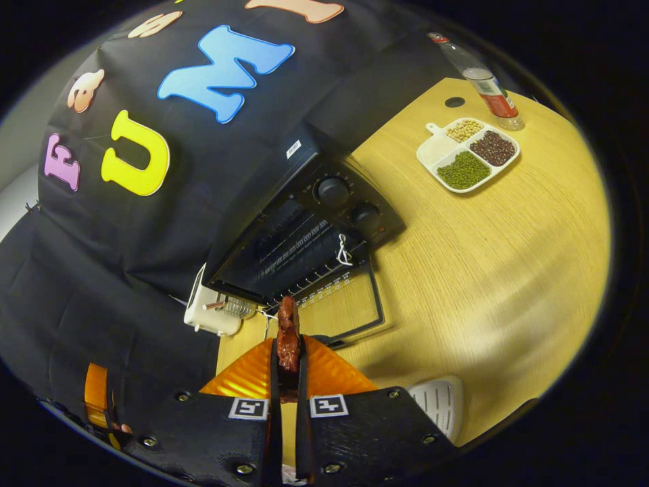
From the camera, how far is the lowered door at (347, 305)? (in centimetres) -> 29.0cm
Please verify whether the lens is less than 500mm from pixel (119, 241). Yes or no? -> no
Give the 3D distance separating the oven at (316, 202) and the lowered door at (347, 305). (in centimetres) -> 16.1cm
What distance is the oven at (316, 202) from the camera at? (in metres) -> 0.257m
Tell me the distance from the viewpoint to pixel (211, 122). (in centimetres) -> 45.6cm
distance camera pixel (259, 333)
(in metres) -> 0.459m
